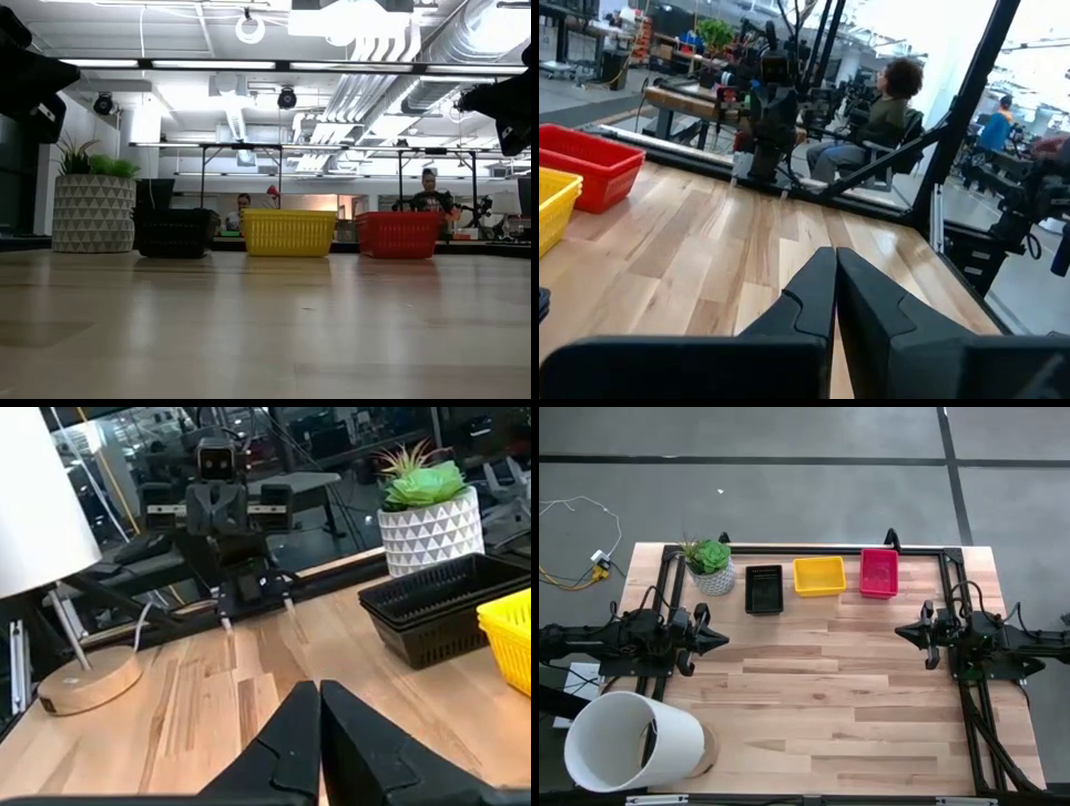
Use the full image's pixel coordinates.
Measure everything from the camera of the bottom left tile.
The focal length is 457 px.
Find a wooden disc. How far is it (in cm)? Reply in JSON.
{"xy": [90, 680], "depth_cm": 61.9}
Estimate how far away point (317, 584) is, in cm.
79.5
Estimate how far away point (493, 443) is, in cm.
238.2
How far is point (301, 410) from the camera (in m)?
3.574
